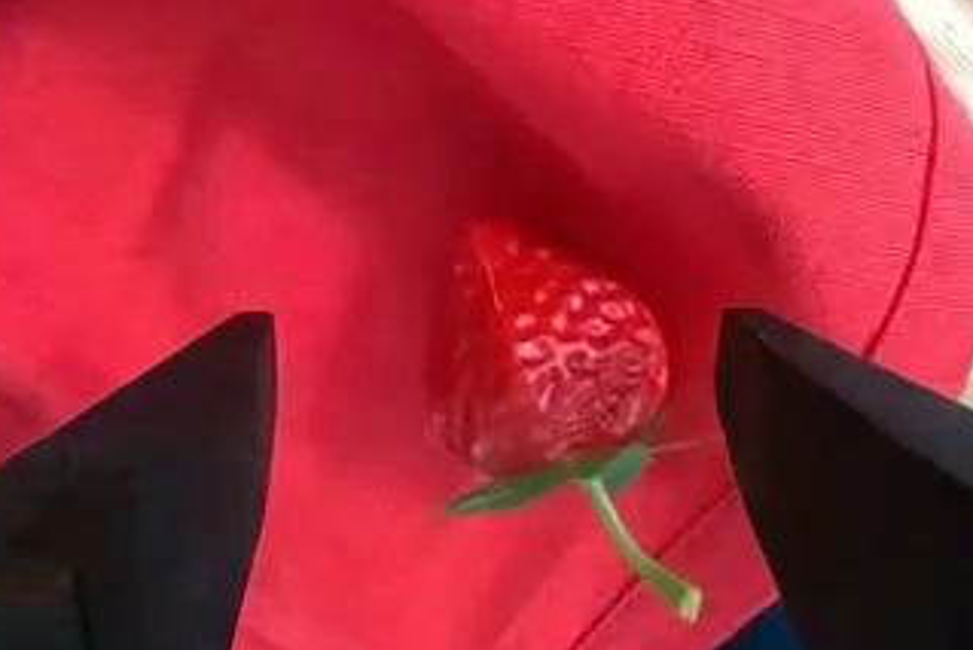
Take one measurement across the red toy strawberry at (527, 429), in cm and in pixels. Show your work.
True size ≈ 2.6 cm
Edges: (447, 441), (658, 411)
Size in pixels = √((658 - 447)² + (441 - 411)²) = 213 px
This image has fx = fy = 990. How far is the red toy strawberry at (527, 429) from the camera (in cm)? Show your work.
Depth = focal length · true size / size in pixels = 990 · 2.6 / 213 = 12.1 cm
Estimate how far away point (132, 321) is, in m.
0.14
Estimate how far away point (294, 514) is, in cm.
14.9
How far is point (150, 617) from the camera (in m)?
0.07
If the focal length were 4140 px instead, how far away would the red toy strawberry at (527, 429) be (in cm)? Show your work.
Depth = focal length · true size / size in pixels = 4140 · 2.6 / 213 = 50.5 cm
